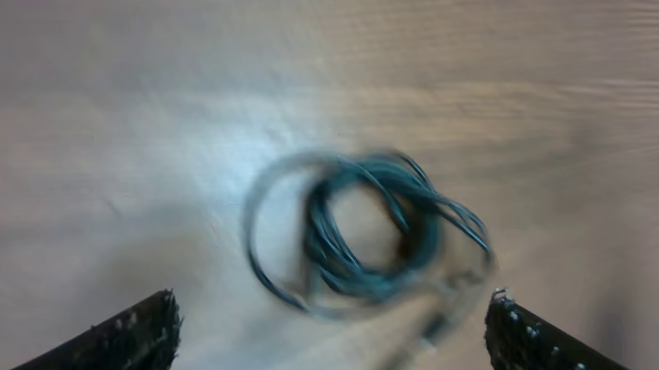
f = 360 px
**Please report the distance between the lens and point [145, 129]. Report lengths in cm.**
~23.7 centimeters

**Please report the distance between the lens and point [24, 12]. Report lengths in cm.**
~22.2 centimeters

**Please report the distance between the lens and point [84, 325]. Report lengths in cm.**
~21.5 centimeters

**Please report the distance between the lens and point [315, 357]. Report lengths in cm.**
~25.7 centimeters

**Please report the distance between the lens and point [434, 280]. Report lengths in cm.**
~29.6 centimeters

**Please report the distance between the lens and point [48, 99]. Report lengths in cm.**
~22.1 centimeters

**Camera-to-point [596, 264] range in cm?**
~36.0 centimeters

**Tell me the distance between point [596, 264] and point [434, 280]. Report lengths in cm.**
~19.8 centimeters

